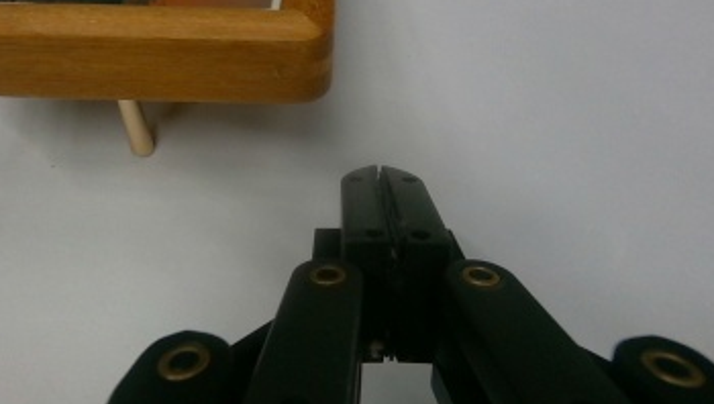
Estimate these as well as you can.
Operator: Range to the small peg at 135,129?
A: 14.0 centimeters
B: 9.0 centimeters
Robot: A
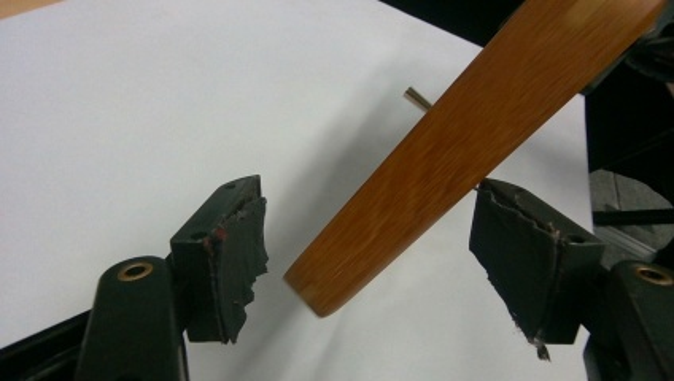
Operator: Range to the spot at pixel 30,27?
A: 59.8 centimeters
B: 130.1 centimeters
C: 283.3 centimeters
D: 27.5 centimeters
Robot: D
